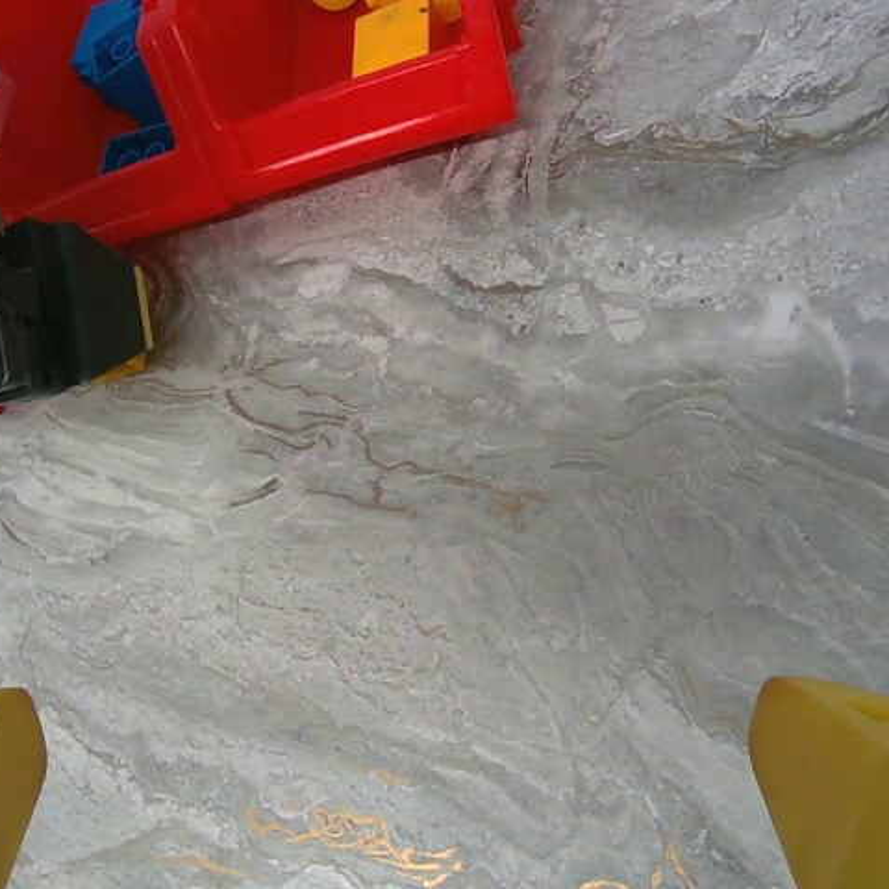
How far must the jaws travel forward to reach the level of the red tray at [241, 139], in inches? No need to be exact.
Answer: 9
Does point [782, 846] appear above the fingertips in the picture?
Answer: no
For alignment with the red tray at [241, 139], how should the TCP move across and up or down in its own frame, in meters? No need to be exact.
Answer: left by 0.06 / up by 0.06
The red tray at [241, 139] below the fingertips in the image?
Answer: no
